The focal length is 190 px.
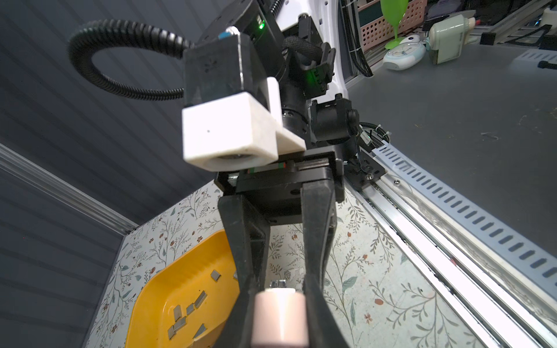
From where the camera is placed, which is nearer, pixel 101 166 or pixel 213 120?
pixel 213 120

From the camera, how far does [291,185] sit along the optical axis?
13.5 centimetres

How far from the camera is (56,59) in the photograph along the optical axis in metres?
0.460

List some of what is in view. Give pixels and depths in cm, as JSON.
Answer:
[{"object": "staples", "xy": [177, 312], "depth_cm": 40.4}]

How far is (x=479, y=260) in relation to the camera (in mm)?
260

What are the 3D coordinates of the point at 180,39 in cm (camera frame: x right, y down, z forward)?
(-4.2, -5.4, 8.4)

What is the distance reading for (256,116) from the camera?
0.238ft

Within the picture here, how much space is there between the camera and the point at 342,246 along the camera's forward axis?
0.349m

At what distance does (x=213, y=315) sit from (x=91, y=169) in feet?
1.928

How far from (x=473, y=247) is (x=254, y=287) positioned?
34.0 centimetres

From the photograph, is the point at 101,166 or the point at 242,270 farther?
the point at 101,166

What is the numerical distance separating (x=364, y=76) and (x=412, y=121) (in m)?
0.289

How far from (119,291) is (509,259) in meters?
0.808

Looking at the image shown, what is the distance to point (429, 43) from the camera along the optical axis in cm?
53.2

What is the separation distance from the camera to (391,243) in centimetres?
31.8

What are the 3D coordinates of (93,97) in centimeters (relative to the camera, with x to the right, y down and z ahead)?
(-49.4, -19.0, 51.9)

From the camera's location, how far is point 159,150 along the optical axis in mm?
641

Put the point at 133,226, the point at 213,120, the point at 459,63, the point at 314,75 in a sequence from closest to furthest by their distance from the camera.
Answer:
1. the point at 213,120
2. the point at 314,75
3. the point at 459,63
4. the point at 133,226
